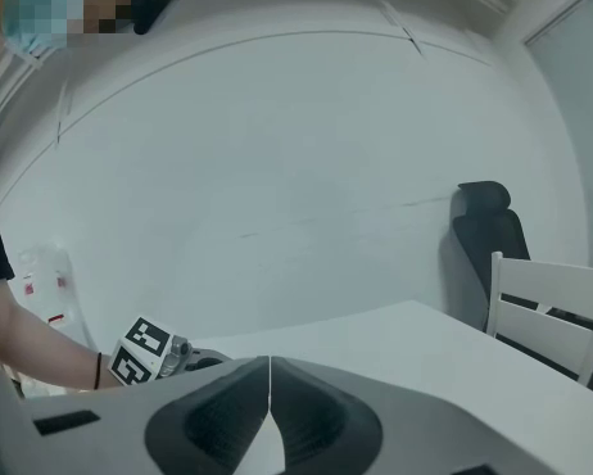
For this image, determine the depth of the spot at pixel (348, 301).
Approximately 786mm.
For this image, determine the depth of the spot at pixel (107, 285).
Approximately 715mm.
For this image, determine the depth of the spot at pixel (208, 108).
Approximately 789mm.
For this image, determine the depth of the spot at pixel (236, 312).
Approximately 755mm.
For this image, determine the depth of the spot at pixel (439, 215).
Approximately 828mm.
For this image, determine the depth of the spot at pixel (188, 258).
Approximately 752mm.
How much distance separates the camera from the spot at pixel (185, 328)?
Approximately 736mm.
Measure the straight-line distance from the spot at pixel (185, 328) to the spot at pixel (208, 108).
Approximately 1037mm.
